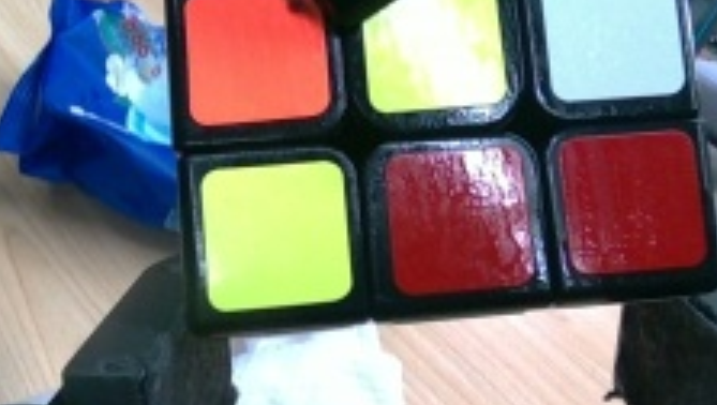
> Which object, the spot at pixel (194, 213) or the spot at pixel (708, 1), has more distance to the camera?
The spot at pixel (708, 1)
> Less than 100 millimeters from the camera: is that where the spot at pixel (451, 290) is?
Yes
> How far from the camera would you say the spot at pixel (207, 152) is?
73 millimeters
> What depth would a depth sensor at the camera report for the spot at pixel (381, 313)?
72 millimeters
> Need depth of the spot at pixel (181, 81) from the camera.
73 millimeters
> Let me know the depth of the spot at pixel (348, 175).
73 millimeters
